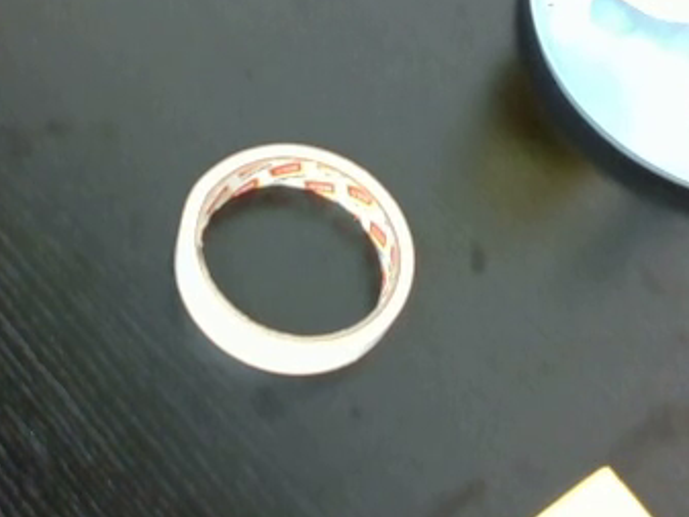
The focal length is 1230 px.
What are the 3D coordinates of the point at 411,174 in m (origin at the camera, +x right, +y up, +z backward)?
(0.029, 0.036, -0.529)

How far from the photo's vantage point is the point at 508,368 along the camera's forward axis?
1.625 ft

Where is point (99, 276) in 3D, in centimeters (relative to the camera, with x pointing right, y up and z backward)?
(-9.3, -0.7, -46.5)

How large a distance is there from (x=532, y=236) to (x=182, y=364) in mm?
166

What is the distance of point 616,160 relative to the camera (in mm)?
564

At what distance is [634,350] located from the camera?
1.697 feet

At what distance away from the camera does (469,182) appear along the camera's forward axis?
1.757 ft

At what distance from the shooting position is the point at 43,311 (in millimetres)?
453

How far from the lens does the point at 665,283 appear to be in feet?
1.76

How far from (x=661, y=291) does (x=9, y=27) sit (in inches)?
11.65

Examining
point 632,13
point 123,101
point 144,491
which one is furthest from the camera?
point 632,13

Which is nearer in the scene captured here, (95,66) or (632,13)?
(95,66)

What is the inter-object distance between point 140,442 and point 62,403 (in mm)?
31

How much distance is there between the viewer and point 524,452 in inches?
18.88

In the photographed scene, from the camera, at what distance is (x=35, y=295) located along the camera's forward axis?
0.46 m

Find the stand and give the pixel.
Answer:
[642, 133]

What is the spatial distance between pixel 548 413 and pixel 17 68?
255mm

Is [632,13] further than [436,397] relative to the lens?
Yes
